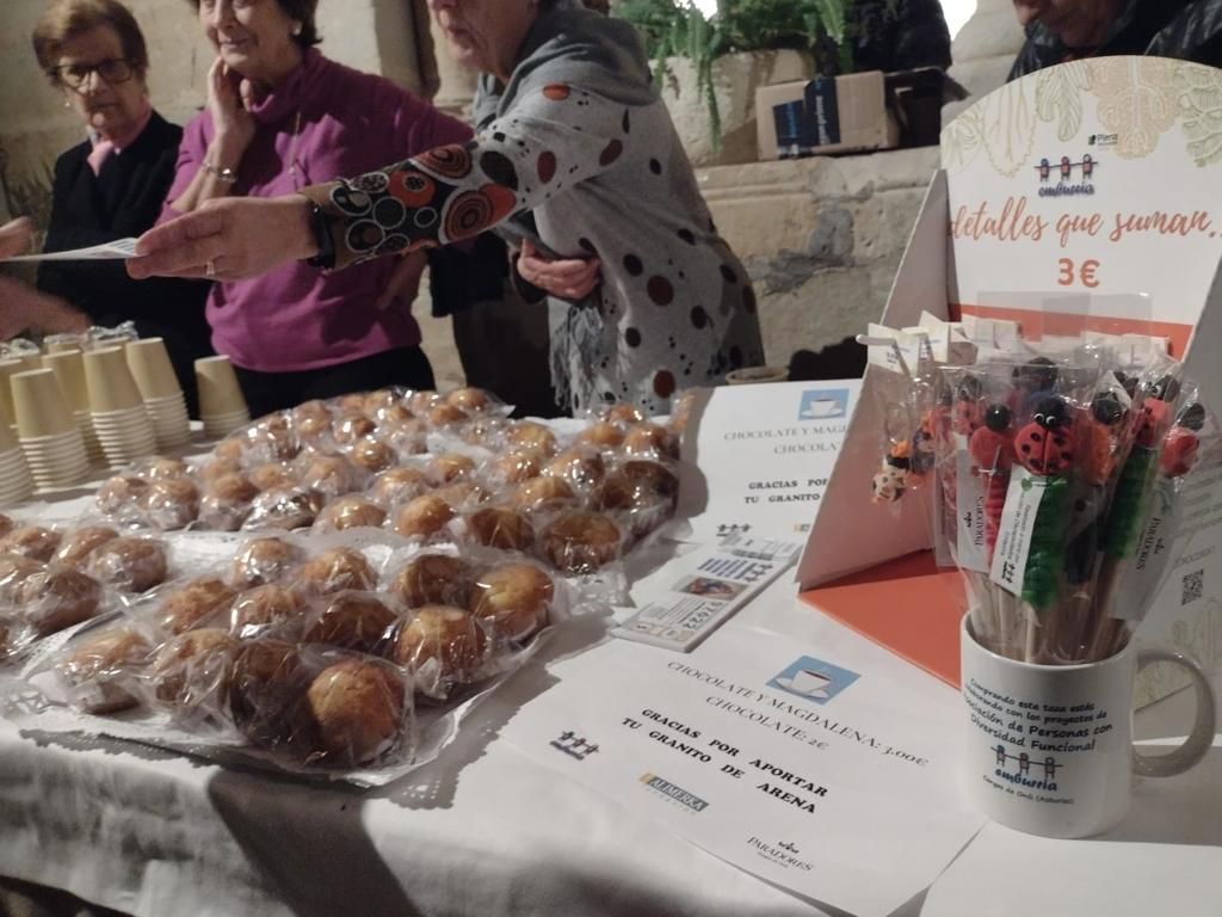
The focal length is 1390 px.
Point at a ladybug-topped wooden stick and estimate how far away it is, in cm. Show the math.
Location: (1051, 512)
Endpoints: (1036, 659), (1051, 395)
Size in the image = √((1051 − 1036)² + (659 − 395)²) = 264 px
Actual size ≈ 12.3 cm
Distance from the camera = focal length × actual size / size in the image = 1390 × 12.3 / 264 = 64.8 cm
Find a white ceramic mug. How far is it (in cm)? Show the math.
Location: (1066, 737)
Endpoints: (966, 745), (1215, 725)
Size in the image = √((1215 − 966)² + (745 − 725)²) = 250 px
Actual size ≈ 12.3 cm
Distance from the camera = focal length × actual size / size in the image = 1390 × 12.3 / 250 = 68.4 cm
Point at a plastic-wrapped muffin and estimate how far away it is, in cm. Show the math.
Location: (358, 711)
Endpoints: (343, 765), (371, 659)
Size in the image = √((371 − 343)² + (765 − 659)²) = 110 px
Actual size ≈ 6.2 cm
Distance from the camera = focal length × actual size / size in the image = 1390 × 6.2 / 110 = 78.3 cm
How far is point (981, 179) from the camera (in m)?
0.860
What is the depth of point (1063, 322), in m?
0.770
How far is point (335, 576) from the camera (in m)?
0.908
